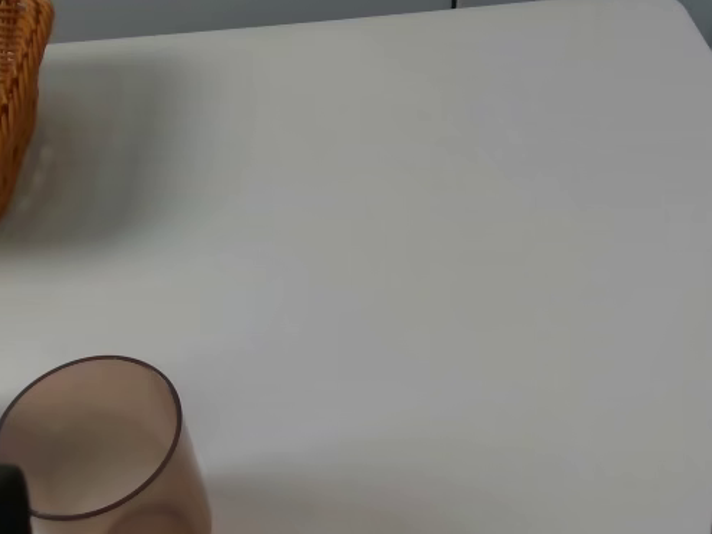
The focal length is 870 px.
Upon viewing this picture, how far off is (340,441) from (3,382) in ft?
0.58

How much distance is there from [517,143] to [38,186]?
0.990 feet

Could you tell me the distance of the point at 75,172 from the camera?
1.814 feet

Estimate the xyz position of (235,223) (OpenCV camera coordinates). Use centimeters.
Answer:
(-7.2, -2.6, 51.9)

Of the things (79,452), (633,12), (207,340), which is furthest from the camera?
(633,12)

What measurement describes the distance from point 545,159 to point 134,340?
0.27 metres

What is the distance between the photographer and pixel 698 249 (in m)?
0.50

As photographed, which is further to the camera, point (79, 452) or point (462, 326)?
point (462, 326)

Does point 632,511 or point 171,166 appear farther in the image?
point 171,166

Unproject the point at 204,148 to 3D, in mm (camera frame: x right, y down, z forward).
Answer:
(-97, -76, 564)

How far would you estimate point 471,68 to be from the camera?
0.61 metres

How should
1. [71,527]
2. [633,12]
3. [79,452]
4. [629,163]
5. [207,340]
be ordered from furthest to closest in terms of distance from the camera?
1. [633,12]
2. [629,163]
3. [207,340]
4. [79,452]
5. [71,527]

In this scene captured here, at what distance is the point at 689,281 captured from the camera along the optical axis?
0.48m

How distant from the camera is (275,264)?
1.630 ft

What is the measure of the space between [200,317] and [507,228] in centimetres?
18.3

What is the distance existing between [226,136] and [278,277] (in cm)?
12.9

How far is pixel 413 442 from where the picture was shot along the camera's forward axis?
42.0 centimetres

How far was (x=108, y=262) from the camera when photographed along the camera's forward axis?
19.76 inches

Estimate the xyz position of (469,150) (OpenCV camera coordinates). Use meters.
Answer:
(0.072, -0.074, 0.557)

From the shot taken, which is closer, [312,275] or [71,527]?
[71,527]

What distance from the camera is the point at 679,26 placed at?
63.8 cm

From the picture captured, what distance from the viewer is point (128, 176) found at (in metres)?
0.55
